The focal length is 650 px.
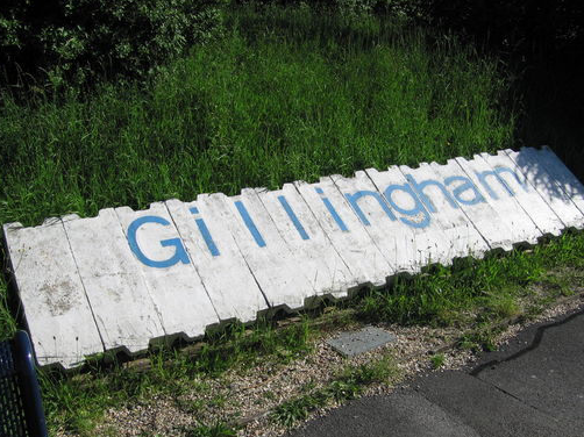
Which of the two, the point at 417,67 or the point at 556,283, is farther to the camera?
the point at 417,67

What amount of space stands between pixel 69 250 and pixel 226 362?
4.27ft

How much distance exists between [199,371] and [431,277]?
2097mm

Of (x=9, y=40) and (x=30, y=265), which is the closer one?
(x=30, y=265)

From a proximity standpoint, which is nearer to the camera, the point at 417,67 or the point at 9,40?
the point at 9,40

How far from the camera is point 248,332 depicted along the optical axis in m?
4.47

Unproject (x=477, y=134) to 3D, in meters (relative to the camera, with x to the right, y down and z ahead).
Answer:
(2.02, -0.92, 7.12)

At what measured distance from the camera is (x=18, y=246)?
4322mm

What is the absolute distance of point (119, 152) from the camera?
18.1 ft

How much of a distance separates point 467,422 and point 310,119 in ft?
12.2

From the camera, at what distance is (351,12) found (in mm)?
11030

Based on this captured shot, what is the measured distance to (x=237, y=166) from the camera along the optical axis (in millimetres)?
5747

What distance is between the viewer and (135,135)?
5.78 m

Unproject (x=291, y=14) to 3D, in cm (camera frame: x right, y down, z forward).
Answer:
(-1, -312, 997)

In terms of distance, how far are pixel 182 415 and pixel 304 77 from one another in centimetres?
465

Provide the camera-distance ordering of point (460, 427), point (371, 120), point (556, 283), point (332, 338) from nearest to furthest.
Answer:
point (460, 427)
point (332, 338)
point (556, 283)
point (371, 120)

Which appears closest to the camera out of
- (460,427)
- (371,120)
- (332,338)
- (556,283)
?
(460,427)

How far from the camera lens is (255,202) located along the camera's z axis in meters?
5.24

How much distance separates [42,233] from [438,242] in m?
3.12

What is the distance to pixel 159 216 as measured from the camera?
15.9ft

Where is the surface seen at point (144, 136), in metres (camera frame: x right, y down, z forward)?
(-1.31, -0.73, 5.83)

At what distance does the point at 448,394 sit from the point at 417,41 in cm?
588

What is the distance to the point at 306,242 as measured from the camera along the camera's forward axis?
16.5 feet
